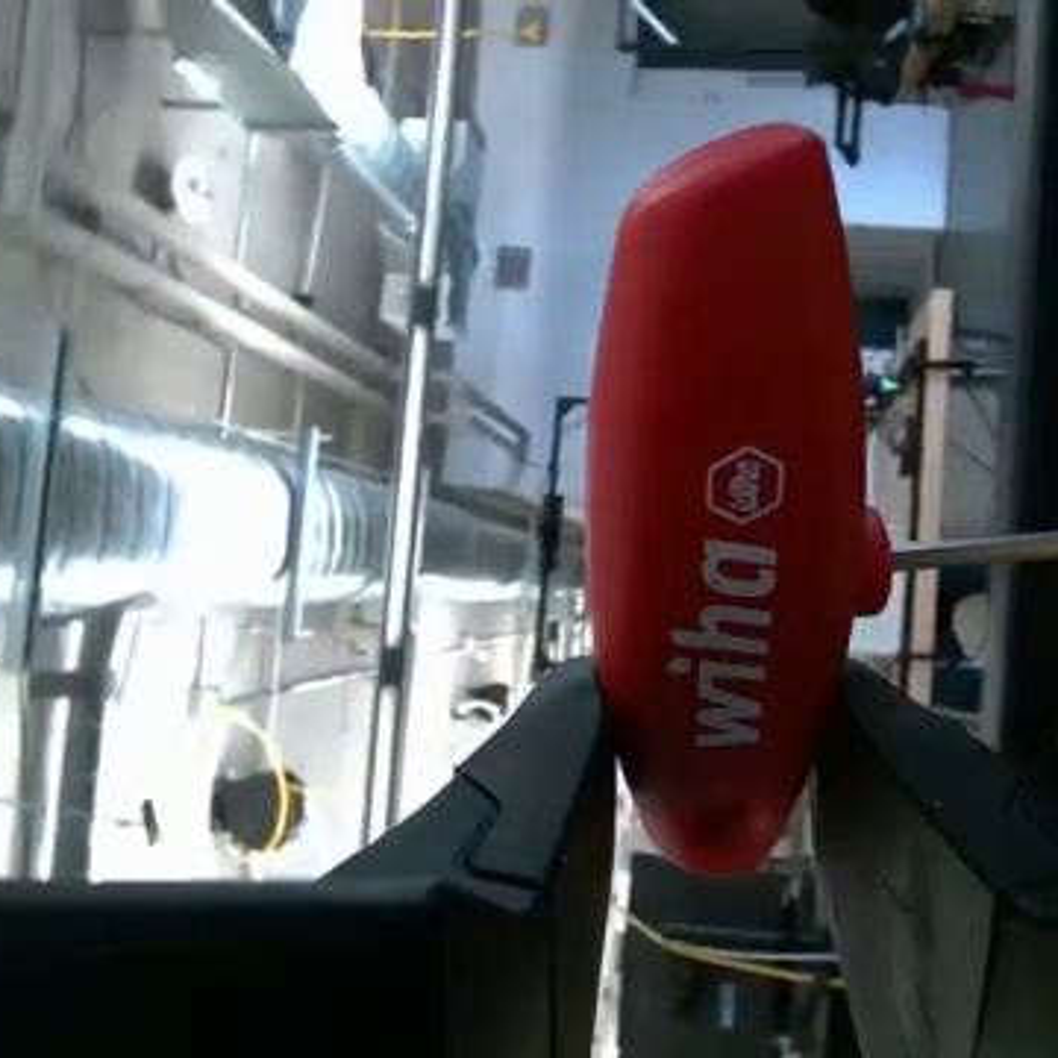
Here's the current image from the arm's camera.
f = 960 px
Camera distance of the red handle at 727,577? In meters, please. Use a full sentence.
In camera coordinates, the red handle at 727,577 has a depth of 0.087 meters.
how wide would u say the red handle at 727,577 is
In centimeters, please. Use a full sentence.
Measured across, the red handle at 727,577 comes to 2.4 centimeters.
